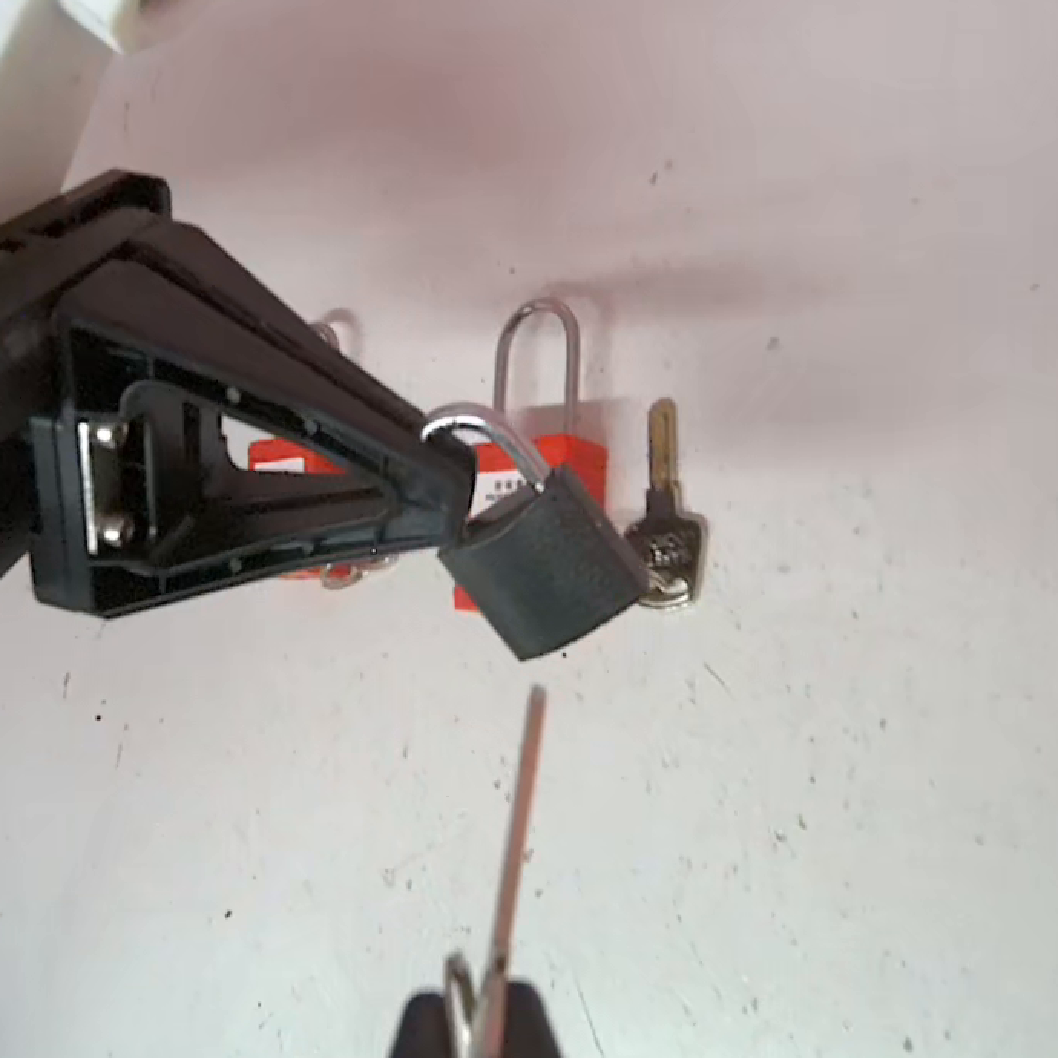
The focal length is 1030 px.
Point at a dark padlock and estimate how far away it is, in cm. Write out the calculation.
Location: (542, 563)
Edges: (451, 573), (574, 477)
Apparent span = sqrt((574 - 451)^2 + (573 - 477)^2) = 156 px
Actual span: about 3.1 cm
Depth = focal length * actual span / apparent span = 1030 * 3.1 / 156 = 20.5 cm
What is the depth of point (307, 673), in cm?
36.2
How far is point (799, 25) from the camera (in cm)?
27.5
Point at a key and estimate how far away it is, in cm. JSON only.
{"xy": [675, 519], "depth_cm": 27.2}
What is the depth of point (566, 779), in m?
0.284
